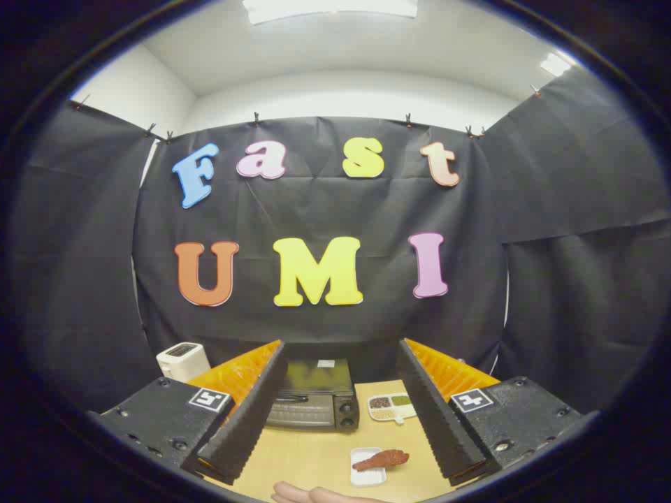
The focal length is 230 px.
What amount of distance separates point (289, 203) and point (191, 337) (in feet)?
2.72

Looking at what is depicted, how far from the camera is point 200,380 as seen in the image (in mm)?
78

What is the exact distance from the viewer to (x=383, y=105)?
42.16 inches

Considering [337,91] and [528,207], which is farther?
[337,91]

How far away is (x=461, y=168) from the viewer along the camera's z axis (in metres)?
0.95

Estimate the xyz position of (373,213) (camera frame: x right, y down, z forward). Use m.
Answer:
(0.162, -0.188, 0.948)

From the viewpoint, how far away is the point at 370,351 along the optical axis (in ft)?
2.70

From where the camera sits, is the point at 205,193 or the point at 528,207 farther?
the point at 205,193

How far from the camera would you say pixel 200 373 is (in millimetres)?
612

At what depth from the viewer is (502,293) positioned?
2.653ft

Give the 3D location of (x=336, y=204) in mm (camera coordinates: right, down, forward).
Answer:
(3, -232, 949)

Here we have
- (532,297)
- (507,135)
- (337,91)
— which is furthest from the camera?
(337,91)

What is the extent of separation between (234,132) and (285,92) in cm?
53.6

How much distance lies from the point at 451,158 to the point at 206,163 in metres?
1.27

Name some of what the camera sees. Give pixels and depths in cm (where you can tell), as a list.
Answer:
- white toaster [183,360]: 55.2 cm
- small white tray [366,476]
- divided dish [390,408]: 52.6 cm
- table [312,454]
- toaster oven [315,399]: 39.7 cm

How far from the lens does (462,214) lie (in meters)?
0.90

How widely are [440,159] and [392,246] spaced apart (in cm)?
59.4

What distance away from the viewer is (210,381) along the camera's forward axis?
8.0 cm
